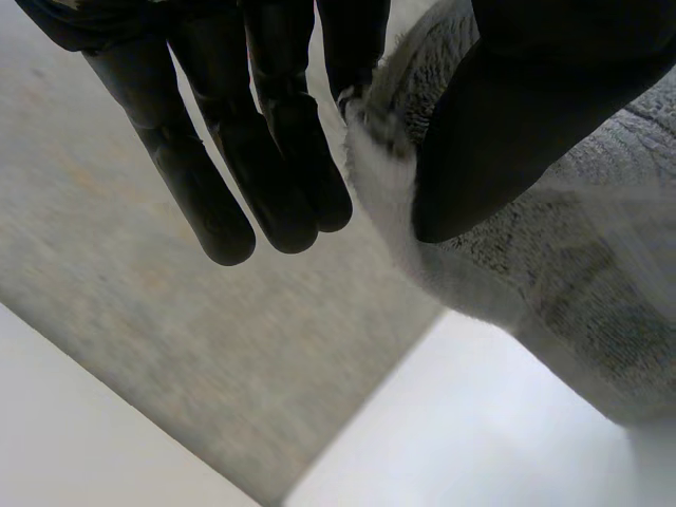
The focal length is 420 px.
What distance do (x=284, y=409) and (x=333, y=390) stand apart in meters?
0.09

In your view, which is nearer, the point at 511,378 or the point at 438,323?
the point at 511,378

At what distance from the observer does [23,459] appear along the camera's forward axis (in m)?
0.45

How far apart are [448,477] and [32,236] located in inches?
26.42

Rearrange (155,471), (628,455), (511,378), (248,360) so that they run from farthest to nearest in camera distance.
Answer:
1. (248,360)
2. (155,471)
3. (511,378)
4. (628,455)

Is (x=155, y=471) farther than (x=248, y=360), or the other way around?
(x=248, y=360)

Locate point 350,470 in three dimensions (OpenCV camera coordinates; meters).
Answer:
(0.016, 0.313, 0.604)

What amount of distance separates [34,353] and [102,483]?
0.22m

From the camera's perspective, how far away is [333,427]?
0.72m

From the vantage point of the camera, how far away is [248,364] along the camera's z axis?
69.2 centimetres

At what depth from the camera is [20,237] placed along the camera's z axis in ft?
2.05

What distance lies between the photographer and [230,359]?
687 millimetres

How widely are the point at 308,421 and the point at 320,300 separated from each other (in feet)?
0.69

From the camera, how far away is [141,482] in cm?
53.9

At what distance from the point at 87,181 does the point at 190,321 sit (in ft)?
0.89

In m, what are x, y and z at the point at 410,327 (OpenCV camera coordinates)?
(0.127, 0.126, 0.737)

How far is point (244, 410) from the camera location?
2.279 feet

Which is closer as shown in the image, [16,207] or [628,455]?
[628,455]

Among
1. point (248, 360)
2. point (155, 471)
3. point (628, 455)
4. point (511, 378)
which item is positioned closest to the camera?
point (628, 455)

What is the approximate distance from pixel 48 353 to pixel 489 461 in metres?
0.62

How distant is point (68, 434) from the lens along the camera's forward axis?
0.52m

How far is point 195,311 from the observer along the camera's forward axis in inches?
26.55

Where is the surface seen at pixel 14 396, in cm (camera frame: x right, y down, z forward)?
(-39.9, 17.2, 50.5)
